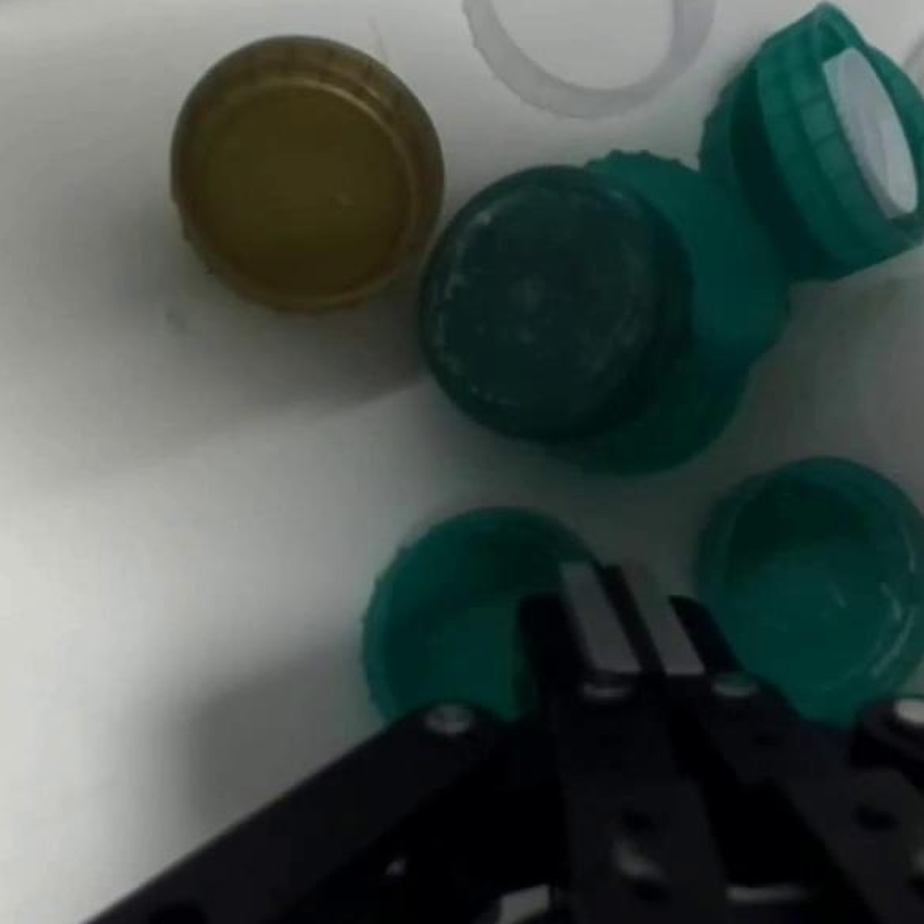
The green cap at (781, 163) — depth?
About 16.5 cm
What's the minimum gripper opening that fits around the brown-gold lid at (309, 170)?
About 4.1 cm
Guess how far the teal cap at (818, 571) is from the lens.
About 18.1 cm
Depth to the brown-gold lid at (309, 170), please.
About 16.3 cm
